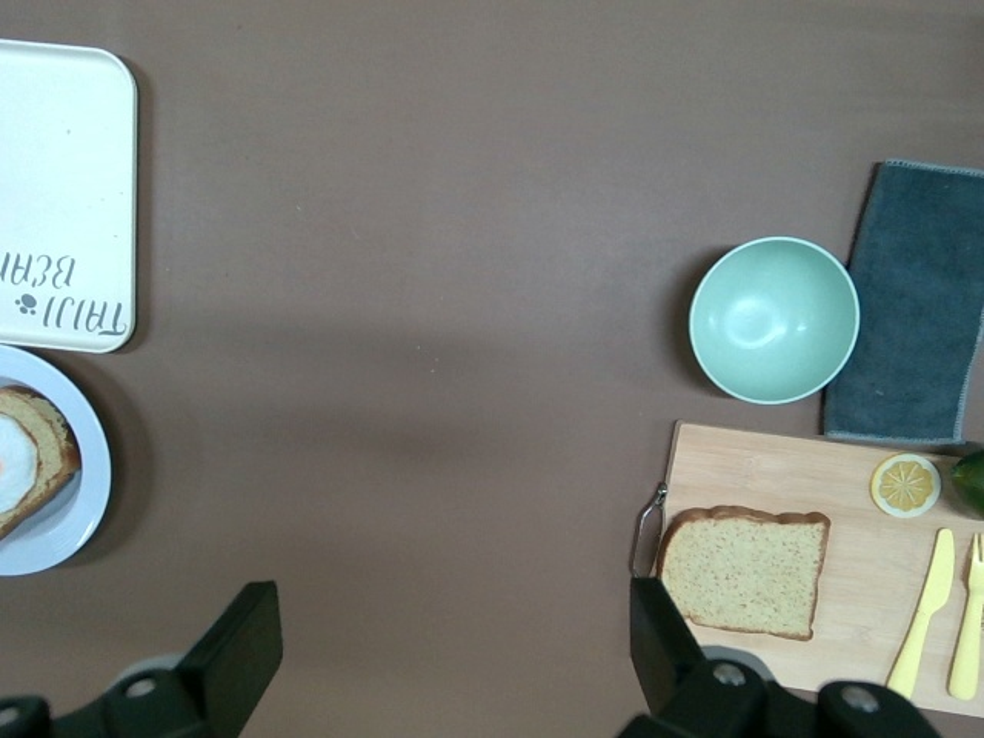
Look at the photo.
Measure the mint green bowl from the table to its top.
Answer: 1.8 inches
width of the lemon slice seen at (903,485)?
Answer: 2.3 inches
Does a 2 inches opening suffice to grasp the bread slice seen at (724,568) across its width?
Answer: no
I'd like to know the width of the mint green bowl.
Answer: 5.1 inches
